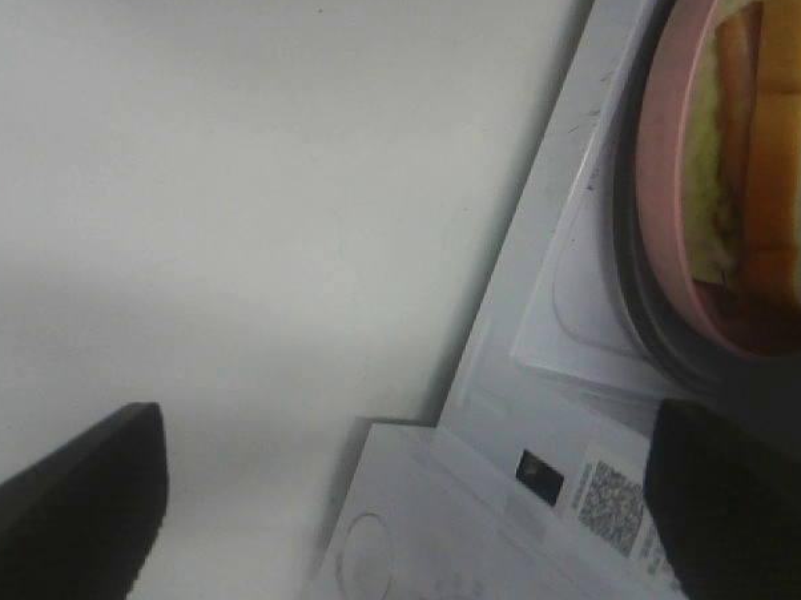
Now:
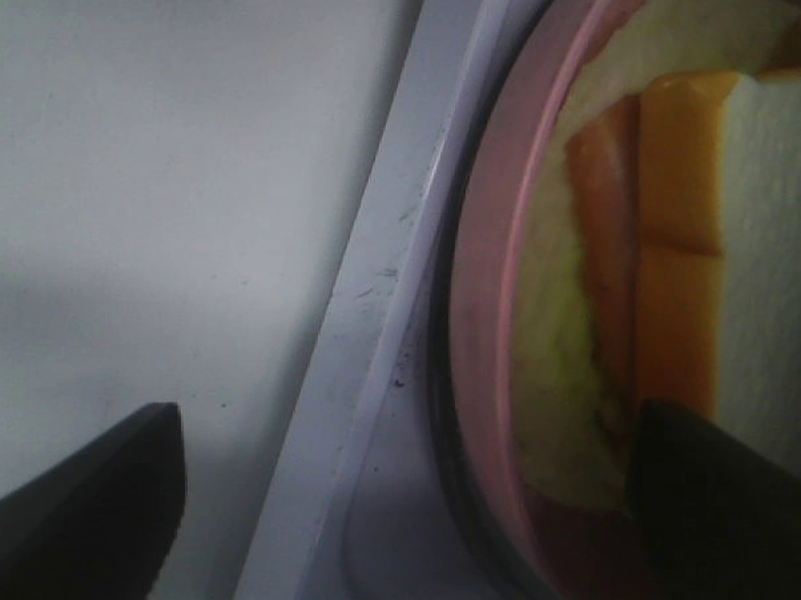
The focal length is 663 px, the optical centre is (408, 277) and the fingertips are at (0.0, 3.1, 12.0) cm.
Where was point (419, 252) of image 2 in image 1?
[613, 102]
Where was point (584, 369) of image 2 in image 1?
[711, 182]
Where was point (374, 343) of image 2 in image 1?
[583, 156]
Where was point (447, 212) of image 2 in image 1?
[630, 79]
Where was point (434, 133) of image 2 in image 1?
[626, 27]
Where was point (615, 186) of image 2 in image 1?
[743, 57]
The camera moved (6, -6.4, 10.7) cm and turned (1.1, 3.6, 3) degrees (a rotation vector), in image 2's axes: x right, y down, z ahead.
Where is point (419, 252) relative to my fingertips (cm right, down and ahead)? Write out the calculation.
In image 1: (613, 102)
Lens distortion: small
With the camera's turn undone = (613, 102) rotated by (-1.1, -3.6, -3) degrees = (558, 109)
Disparity in y = 109 − 252 = -143 px
Pixels from centre = 109 − 277 = -168 px
Depth = (focal length × move down − pixels from centre × move ahead) / disparity = (663 × (-6.4) − (-168) × 10.7) / (-143) = (-4243.2 − (-1797.6)) / (-143) = -2445.6 / (-143) = 17.1 cm
Right of the camera = (x − centre x) × depth / focal length = (419 − 408) × 17.1 / 663 = 0.3 cm
Down from the camera = (y − centre y) × depth / focal length = (252 − 277) × 17.1 / 663 = -0.6 cm
Offset = (right, down, depth) − fingertips = (0.3, -0.6, 17.1) − (0.0, 3.1, 12.0) = (0.3, -3.7, 5.1) cm
Is that point where the fingertips would close? no
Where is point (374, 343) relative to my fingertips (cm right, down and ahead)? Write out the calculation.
In image 1: (583, 156)
Lens distortion: small
With the camera's turn undone = (583, 156) rotated by (-1.1, -3.6, -3) degrees = (533, 163)
Disparity in y = 163 − 343 = -180 px
Pixels from centre = 163 − 277 = -114 px
Depth = (focal length × move down − pixels from centre × move ahead) / disparity = (663 × (-6.4) − (-114) × 10.7) / (-180) = (-4243.2 − (-1219.8)) / (-180) = -3023.4 / (-180) = 16.8 cm
Right of the camera = (x − centre x) × depth / focal length = (374 − 408) × 16.8 / 663 = -0.9 cm
Down from the camera = (y − centre y) × depth / focal length = (343 − 277) × 16.8 / 663 = 1.7 cm
Offset = (right, down, depth) − fingertips = (-0.9, 1.7, 16.8) − (0.0, 3.1, 12.0) = (-0.9, -1.4, 4.8) cm
Is that point where the fingertips would close? no
